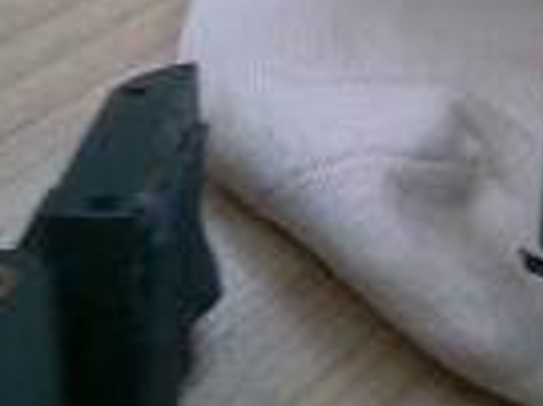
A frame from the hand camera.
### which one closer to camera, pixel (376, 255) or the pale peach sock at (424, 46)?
The nearer one is pixel (376, 255).

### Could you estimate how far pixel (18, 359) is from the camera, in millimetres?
Somewhere near 62 millimetres.

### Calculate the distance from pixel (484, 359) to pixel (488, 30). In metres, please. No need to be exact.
About 0.05 metres apart.

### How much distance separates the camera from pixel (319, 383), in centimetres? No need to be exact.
I'd estimate 11 centimetres.

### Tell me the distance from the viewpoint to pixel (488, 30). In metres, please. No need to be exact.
Close to 0.12 metres.

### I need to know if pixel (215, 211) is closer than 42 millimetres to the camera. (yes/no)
no

